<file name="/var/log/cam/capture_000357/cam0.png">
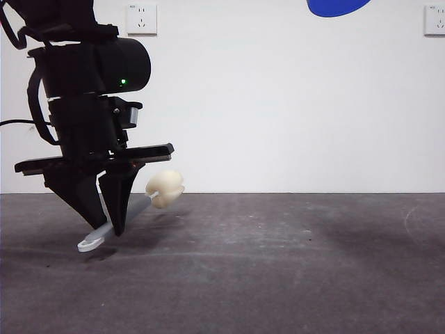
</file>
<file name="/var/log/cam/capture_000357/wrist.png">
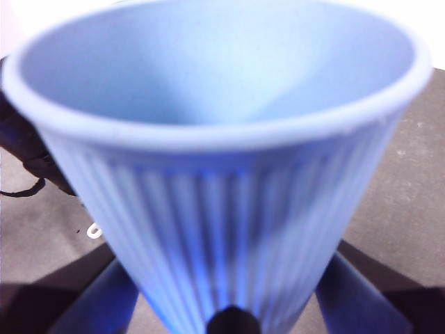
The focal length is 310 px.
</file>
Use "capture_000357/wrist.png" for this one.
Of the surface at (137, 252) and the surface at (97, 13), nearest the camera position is the surface at (137, 252).
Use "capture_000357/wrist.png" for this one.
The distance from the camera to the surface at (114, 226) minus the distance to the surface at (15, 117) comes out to -19.9 cm.
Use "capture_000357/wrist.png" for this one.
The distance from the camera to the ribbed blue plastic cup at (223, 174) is 4.8 cm.
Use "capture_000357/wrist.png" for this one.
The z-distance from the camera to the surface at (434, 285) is 36.9 cm.
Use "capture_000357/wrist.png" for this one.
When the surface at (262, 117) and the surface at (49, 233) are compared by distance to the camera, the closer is the surface at (262, 117).
